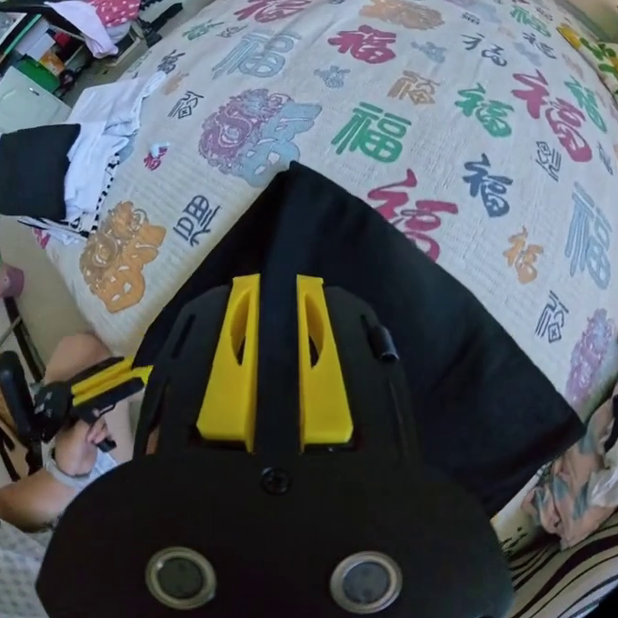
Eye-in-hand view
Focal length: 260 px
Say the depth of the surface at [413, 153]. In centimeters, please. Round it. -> It's 28 cm away.
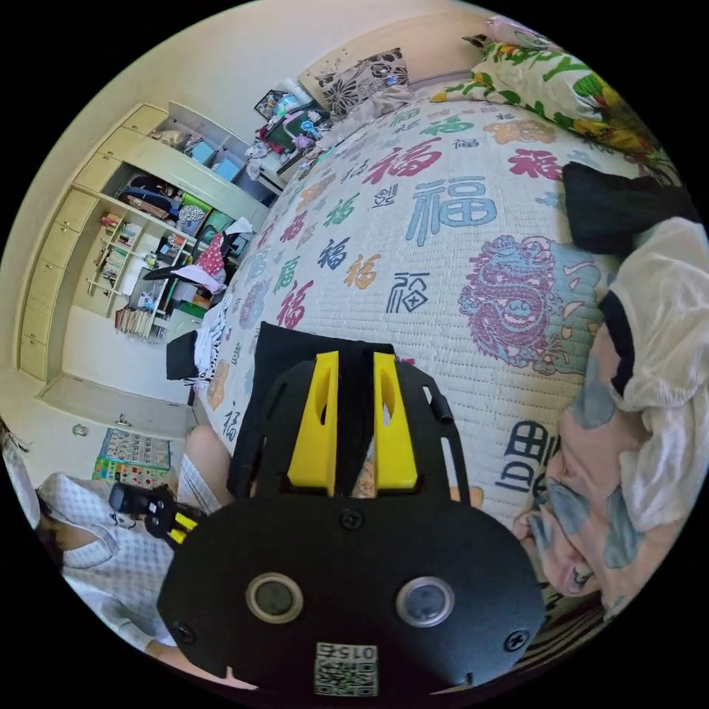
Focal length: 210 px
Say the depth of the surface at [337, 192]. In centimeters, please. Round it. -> It's 46 cm away.
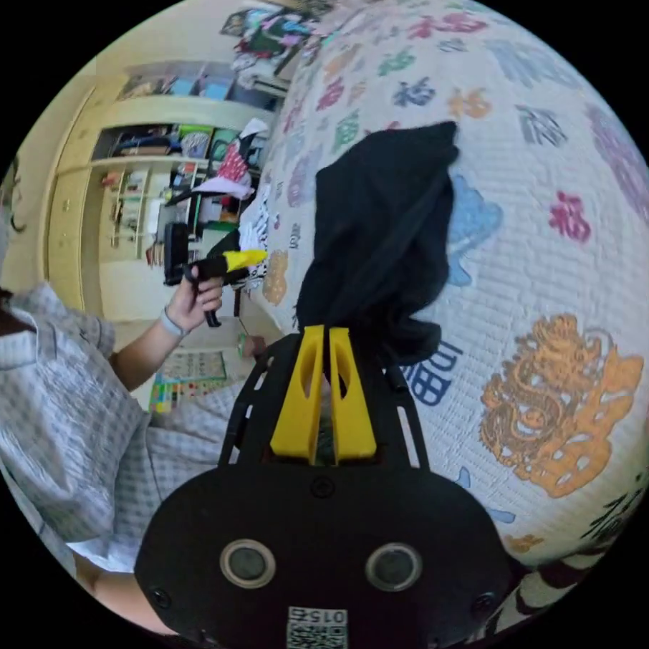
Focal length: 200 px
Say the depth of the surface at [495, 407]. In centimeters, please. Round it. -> It's 13 cm away.
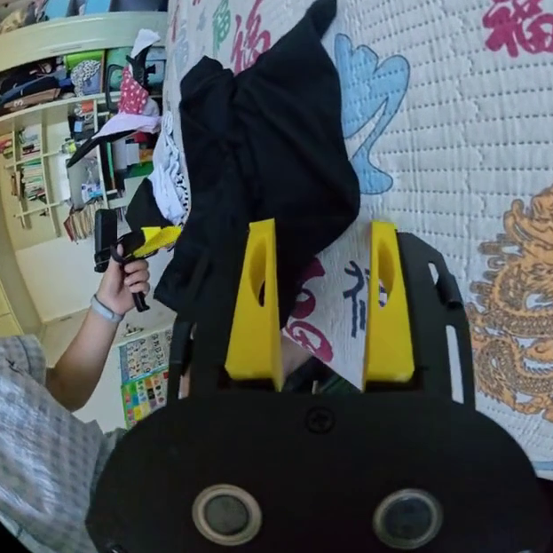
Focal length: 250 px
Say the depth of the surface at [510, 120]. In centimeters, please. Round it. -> It's 6 cm away.
